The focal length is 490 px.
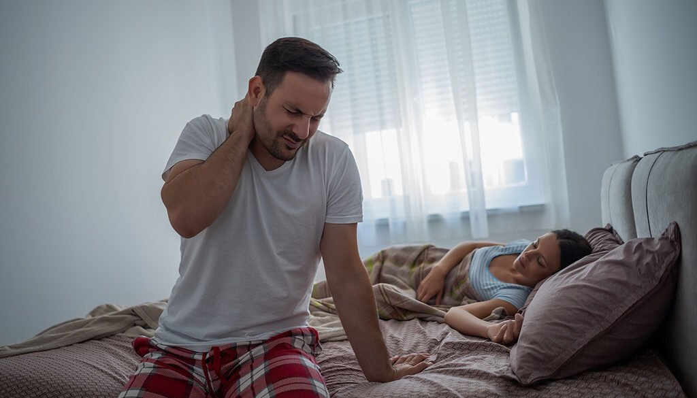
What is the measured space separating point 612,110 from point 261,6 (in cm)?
241

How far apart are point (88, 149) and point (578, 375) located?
91.7 inches

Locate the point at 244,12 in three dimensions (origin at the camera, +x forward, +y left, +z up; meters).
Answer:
(3.62, 0.76, 1.37)

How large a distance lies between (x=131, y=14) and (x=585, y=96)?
2.70 metres

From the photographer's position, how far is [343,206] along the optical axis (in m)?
1.22

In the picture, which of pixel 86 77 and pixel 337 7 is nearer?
pixel 86 77

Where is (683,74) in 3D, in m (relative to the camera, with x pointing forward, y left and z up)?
(1.49, -1.01, 0.38)

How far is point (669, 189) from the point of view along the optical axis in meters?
1.07

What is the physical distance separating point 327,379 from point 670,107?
1448mm

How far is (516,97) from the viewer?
3.04 m

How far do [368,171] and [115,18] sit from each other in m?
1.73

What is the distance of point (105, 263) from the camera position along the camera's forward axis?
2.47m

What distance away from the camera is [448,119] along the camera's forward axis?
3.13 metres

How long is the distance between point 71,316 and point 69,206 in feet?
1.66

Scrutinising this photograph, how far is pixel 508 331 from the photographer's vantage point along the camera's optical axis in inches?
53.2

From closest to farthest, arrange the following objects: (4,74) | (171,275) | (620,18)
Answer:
(4,74), (620,18), (171,275)

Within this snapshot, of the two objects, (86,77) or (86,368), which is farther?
(86,77)

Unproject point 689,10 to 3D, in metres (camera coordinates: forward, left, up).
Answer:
(1.37, -0.94, 0.52)

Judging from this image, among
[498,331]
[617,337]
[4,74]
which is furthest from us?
[4,74]

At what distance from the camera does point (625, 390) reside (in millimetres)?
994

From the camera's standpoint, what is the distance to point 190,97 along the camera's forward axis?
3291 mm

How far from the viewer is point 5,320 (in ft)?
6.47
